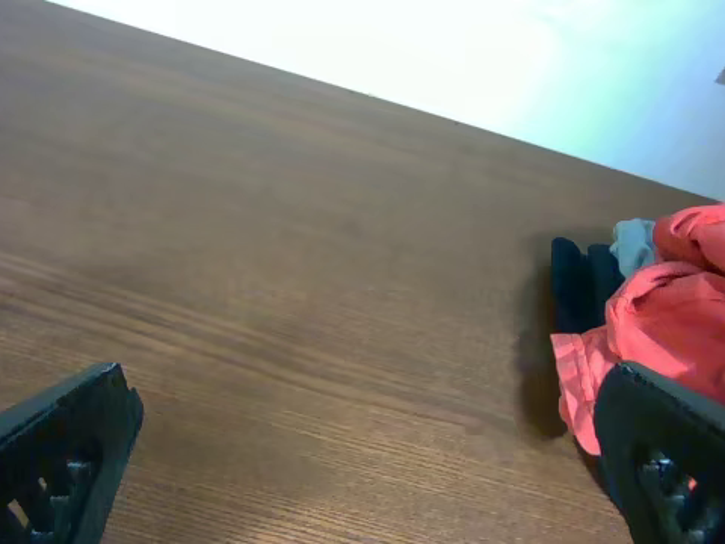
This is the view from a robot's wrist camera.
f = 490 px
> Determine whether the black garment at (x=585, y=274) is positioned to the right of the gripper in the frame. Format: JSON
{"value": true}
